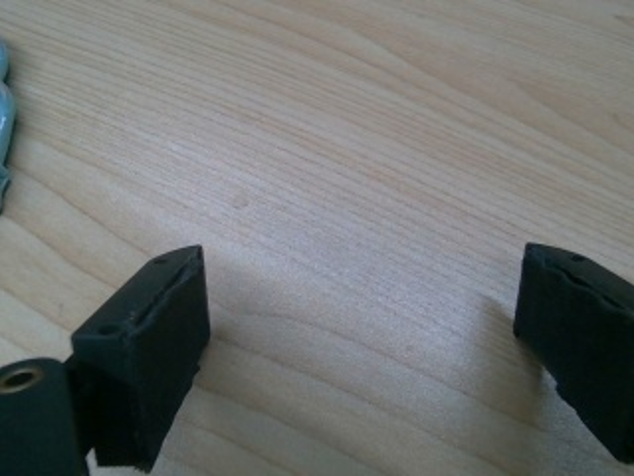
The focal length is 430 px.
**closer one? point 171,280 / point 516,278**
point 171,280

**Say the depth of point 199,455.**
roughly 9.2 centimeters

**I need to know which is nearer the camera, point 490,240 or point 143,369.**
point 143,369

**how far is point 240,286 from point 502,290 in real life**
roughly 6.8 centimeters

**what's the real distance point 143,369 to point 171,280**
roughly 1.7 centimeters

